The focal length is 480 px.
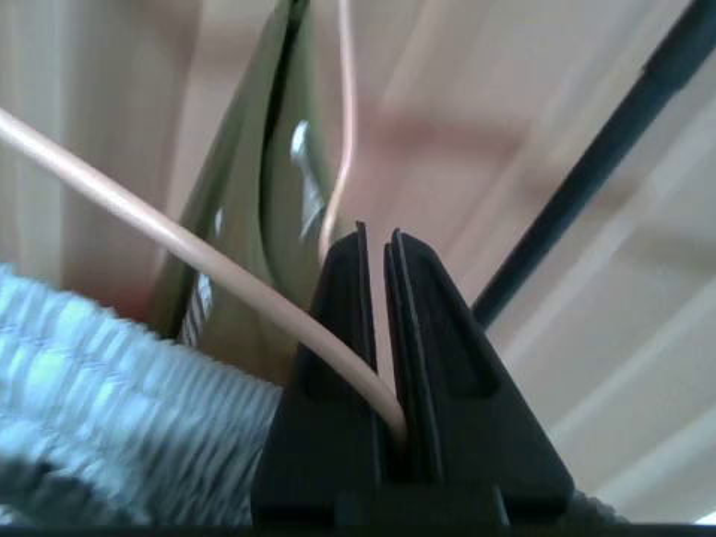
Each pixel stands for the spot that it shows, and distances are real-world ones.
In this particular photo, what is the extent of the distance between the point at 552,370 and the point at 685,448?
1.145 ft

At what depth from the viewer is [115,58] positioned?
0.43 m

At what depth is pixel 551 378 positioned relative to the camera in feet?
2.35

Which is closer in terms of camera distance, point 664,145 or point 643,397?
point 664,145

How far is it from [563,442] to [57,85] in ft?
2.88

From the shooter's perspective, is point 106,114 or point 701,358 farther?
point 701,358

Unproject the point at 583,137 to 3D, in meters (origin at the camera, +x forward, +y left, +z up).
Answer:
(0.455, -0.209, 0.121)

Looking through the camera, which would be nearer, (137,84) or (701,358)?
(137,84)

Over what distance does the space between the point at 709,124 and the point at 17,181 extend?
0.68m

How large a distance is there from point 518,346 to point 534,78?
1.228 feet

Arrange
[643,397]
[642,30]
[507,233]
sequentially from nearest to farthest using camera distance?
[642,30], [507,233], [643,397]

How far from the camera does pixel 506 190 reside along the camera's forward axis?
1.614 feet

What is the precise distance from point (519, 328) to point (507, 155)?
266mm

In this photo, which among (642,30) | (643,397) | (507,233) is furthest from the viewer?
(643,397)

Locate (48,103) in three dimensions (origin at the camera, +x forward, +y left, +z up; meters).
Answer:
(0.447, 0.292, 0.156)

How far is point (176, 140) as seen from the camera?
1.617 feet

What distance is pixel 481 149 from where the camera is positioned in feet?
1.51

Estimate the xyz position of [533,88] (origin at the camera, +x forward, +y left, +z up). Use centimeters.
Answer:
(41.8, -14.9, 15.3)

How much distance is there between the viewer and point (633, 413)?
0.78 meters

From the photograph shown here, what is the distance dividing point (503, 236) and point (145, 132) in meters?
0.39

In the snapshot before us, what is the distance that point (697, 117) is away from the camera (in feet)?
1.46

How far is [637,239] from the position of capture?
1.800ft

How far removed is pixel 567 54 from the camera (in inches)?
15.63
